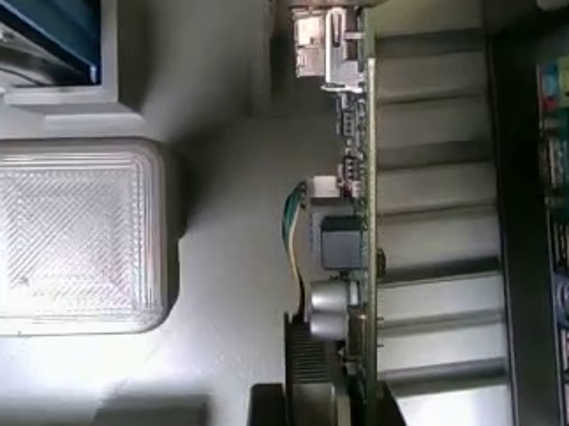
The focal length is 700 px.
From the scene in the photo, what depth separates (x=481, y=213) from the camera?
0.821 ft

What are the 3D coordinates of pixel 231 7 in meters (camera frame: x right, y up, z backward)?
(-0.018, 0.071, -0.234)

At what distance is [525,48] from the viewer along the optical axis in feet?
0.747

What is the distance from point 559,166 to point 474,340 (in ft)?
0.236

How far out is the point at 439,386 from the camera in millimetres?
255

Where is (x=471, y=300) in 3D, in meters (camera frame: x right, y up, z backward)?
(0.067, -0.031, -0.253)

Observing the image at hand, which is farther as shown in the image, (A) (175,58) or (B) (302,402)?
(A) (175,58)

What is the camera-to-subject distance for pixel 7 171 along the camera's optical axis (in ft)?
0.316

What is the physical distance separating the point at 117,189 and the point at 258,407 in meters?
0.050

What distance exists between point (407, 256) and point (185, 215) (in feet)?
0.262

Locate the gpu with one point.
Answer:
[354,159]

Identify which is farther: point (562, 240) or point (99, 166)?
point (562, 240)

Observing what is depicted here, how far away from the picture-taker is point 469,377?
256 mm

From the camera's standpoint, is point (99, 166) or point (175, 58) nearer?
point (99, 166)

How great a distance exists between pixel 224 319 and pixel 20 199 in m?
0.150

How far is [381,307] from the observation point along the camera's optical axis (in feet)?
0.827

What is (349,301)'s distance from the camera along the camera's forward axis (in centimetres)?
12.5

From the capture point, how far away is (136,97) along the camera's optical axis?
0.228m
